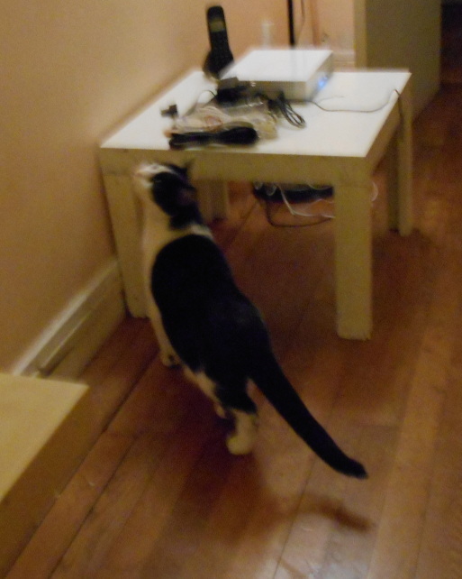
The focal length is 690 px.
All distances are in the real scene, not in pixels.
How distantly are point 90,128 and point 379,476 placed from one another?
1.02 metres

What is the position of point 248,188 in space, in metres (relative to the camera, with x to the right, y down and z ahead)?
(0.06, -0.35, 2.41)

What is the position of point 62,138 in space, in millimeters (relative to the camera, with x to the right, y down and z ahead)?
(-374, -335, 1537)

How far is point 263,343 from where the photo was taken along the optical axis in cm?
125

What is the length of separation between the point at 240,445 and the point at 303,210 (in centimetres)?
108

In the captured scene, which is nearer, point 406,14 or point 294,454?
point 294,454

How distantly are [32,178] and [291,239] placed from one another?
888 millimetres

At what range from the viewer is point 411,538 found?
1167 millimetres

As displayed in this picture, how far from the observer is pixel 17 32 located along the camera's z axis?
135 cm

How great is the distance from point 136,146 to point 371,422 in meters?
0.81

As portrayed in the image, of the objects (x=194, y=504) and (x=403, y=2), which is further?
(x=403, y=2)

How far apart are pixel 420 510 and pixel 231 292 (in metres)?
0.52

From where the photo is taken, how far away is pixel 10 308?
141 cm

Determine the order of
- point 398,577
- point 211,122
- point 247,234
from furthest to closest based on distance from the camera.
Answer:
point 247,234, point 211,122, point 398,577

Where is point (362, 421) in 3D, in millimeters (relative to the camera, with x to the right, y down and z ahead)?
(271, 272, 1426)

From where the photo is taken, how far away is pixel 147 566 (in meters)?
1.17

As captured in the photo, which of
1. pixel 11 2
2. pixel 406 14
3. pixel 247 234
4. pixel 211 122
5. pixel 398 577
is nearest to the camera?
pixel 398 577

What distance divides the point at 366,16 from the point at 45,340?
1502 mm

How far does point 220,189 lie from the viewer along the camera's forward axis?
85.8 inches

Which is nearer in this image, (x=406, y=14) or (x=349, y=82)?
(x=349, y=82)

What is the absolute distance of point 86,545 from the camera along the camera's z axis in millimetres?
1221

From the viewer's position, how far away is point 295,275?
6.33 ft

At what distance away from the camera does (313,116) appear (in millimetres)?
1661
